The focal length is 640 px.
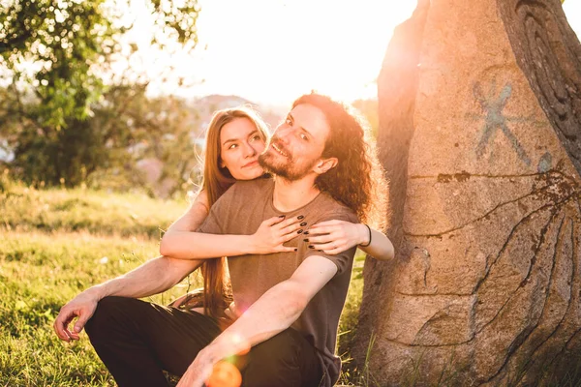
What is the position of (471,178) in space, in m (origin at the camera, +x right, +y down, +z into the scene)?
(1.10, -0.09, 3.90)

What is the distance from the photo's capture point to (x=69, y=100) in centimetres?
883

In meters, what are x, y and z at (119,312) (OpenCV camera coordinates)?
(-0.88, 0.62, 3.32)

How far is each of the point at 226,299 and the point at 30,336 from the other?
158cm

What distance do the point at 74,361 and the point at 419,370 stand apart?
2.23m

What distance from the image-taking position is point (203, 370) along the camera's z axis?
279 centimetres

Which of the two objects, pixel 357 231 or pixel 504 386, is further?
pixel 504 386

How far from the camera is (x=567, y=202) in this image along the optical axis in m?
3.92

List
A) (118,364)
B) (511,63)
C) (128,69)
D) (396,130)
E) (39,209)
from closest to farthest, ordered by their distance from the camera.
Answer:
(118,364) → (511,63) → (396,130) → (39,209) → (128,69)

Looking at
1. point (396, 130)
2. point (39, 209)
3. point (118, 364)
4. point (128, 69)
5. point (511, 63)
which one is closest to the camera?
point (118, 364)

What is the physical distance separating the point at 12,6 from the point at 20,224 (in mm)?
3937

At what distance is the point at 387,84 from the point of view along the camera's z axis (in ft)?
16.6

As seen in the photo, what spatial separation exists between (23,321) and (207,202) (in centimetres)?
189

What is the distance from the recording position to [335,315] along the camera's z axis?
3.58 meters

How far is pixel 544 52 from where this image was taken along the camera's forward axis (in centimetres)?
436

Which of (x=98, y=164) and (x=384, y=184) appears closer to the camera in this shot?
(x=384, y=184)

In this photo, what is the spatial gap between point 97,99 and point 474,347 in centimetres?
711

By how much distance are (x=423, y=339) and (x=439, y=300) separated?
0.26 metres

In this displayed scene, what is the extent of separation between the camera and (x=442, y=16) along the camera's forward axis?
403cm

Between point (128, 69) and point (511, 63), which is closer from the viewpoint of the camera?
point (511, 63)

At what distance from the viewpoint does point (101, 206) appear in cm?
1193

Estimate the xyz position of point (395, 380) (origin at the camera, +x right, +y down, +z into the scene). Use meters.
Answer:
(0.65, 1.16, 3.97)

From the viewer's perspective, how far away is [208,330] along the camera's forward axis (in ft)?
11.9
